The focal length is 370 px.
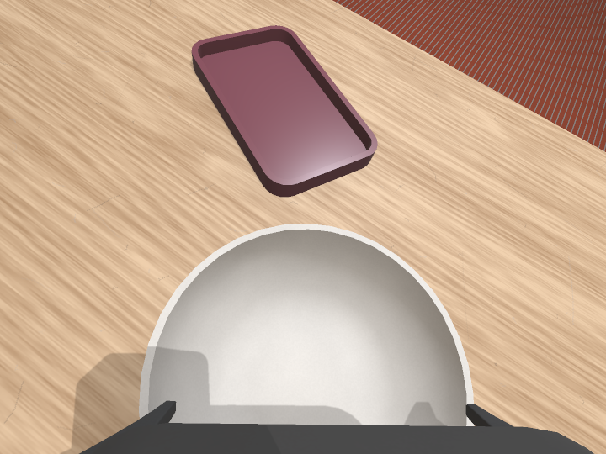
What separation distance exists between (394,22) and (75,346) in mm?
1564

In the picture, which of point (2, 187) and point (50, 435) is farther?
point (2, 187)

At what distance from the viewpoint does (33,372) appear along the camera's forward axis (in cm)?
15.7

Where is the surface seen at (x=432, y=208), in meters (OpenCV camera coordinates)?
(0.083, -0.012, 0.235)

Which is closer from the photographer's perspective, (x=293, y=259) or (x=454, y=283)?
(x=293, y=259)

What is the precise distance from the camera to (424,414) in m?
0.157

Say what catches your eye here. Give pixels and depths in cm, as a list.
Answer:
- tray (283, 109): 25.0 cm
- bowl (306, 337): 18.0 cm

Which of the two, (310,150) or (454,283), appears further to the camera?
(310,150)

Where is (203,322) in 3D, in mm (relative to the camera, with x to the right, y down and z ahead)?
(-44, 42, 161)

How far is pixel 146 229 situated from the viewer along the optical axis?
196 mm

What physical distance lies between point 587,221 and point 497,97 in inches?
4.67

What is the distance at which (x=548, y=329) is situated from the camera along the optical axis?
0.208 metres

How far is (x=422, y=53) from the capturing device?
0.311 m

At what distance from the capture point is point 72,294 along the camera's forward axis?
0.175 meters

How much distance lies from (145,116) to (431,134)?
197 mm

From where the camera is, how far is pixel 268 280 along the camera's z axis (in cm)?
18.0

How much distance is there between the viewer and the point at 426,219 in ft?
0.755

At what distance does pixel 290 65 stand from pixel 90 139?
146 mm
